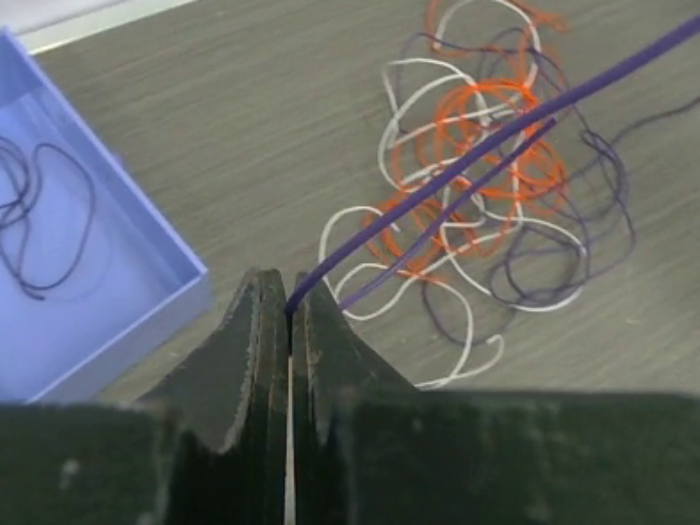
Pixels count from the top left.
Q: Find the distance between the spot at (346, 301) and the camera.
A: 48.1 cm
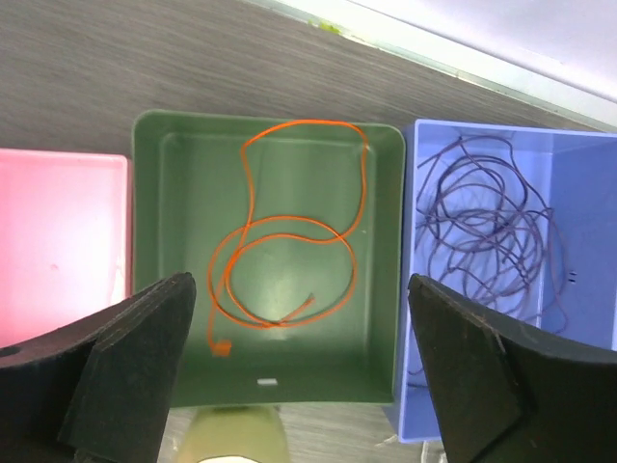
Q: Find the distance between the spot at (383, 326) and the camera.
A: 29.4 cm
